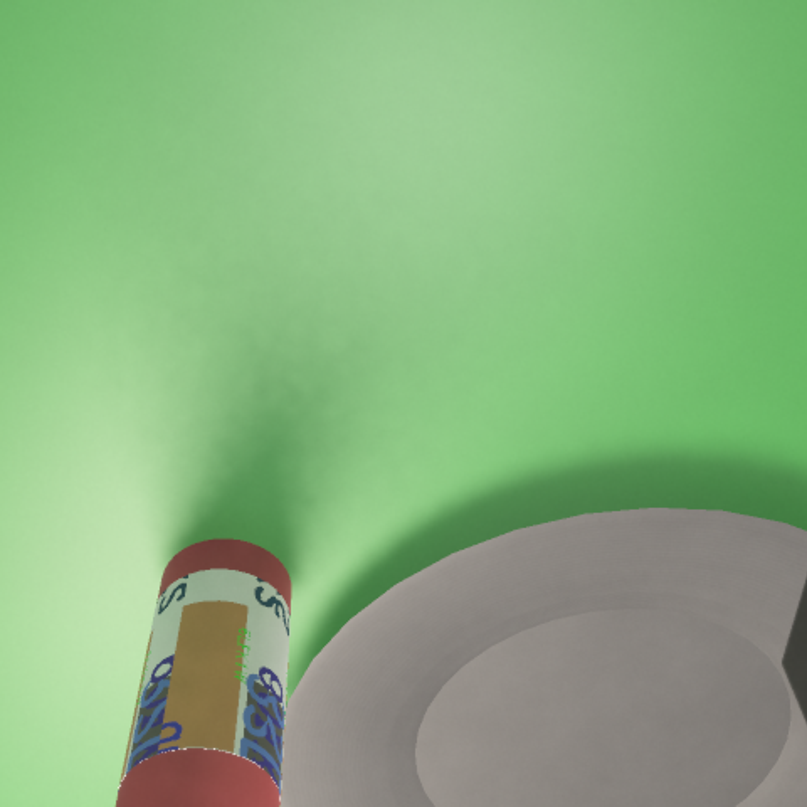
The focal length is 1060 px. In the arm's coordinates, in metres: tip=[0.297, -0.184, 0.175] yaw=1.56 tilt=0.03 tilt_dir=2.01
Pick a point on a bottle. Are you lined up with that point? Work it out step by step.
Bottle: pixel (212, 683)
Going straight down, the gripper lands at: (360, 157)
Error right in the picture ≈ -0.045 m
Error up in the picture ≈ -0.130 m
Picture right, in the arm's axes = (cos(yaw), sin(yaw)) = (cos(1.56), sin(1.56)) = (0.011, 1.000)
Picture up, in the arm's axes = (-sin(yaw), cos(yaw)) = (-1.000, 0.011)
Move = error right * picture right + error up * picture up = -0.045 * (0.011, 1.000) + (-0.130) * (-1.000, 0.011) = (0.130, -0.046) m
Target = tip + move = (0.297, -0.184) + (0.130, -0.046) = (0.427, -0.230) m
Length of the move = sqrt(0.130^2 + (-0.046)^2) = 0.138 m
Lined up (within 0.02 m)? 0.138 >= 0.02, so no
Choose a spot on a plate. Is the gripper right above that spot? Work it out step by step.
Plate: pixel (572, 675)
Going straight down, the gripper lands at: (360, 157)
Error right in the picture ≈ 0.074 m
Error up in the picture ≈ -0.197 m
Picture right, in the arm's axes = (cos(yaw), sin(yaw)) = (cos(1.56), sin(1.56)) = (0.011, 1.000)
Picture up, in the arm's axes = (-sin(yaw), cos(yaw)) = (-1.000, 0.011)
Move = error right * picture right + error up * picture up = 0.074 * (0.011, 1.000) + (-0.197) * (-1.000, 0.011) = (0.198, 0.072) m
Target = tip + move = (0.297, -0.184) + (0.198, 0.072) = (0.495, -0.112) m
Length of the move = sqrt(0.198^2 + 0.072^2) = 0.211 m
Lined up (within 0.02 m)? 0.211 >= 0.02, so no
